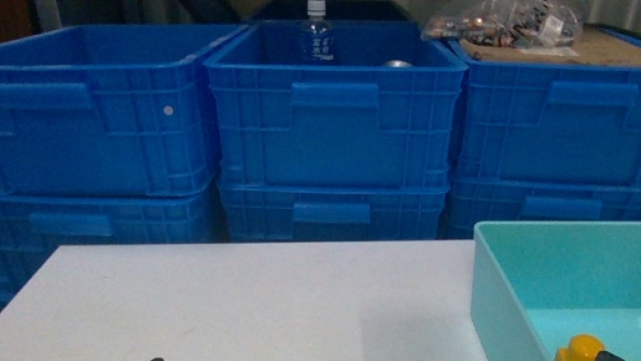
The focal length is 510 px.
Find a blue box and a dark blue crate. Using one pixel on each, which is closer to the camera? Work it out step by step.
Blue box: at (355, 123), depth: about 62.1 cm
Dark blue crate: at (260, 213), depth: about 68.8 cm
Compare the depths: 62.1 < 68.8
Closer: blue box
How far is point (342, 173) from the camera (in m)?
0.657
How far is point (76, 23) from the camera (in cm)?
101.8
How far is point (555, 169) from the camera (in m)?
0.688
